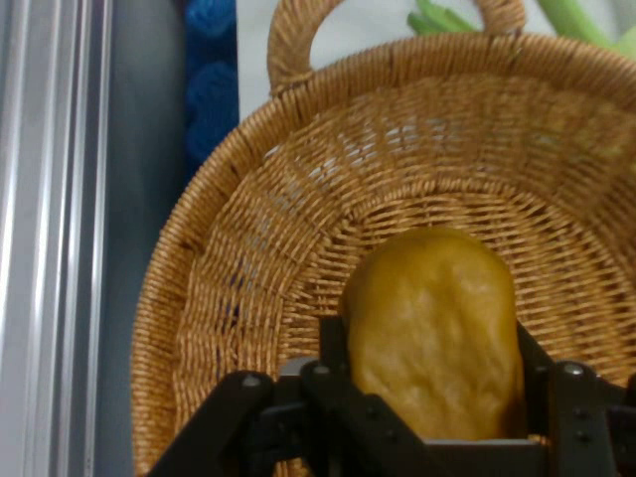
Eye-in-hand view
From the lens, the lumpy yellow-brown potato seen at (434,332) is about 0.150 m away.
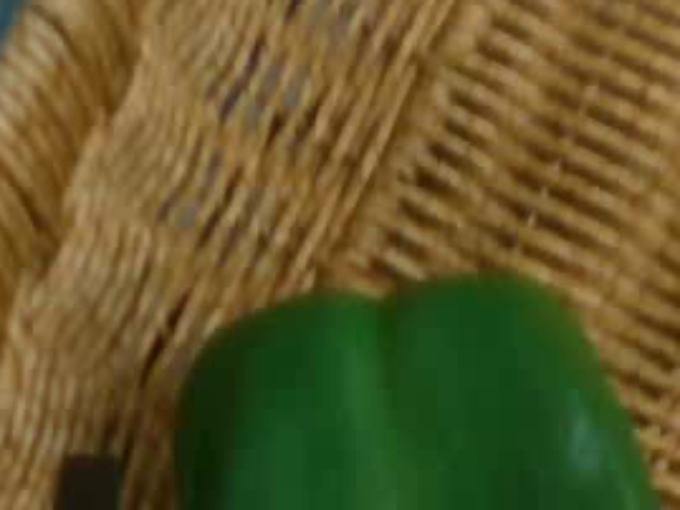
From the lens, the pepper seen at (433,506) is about 0.198 m away.
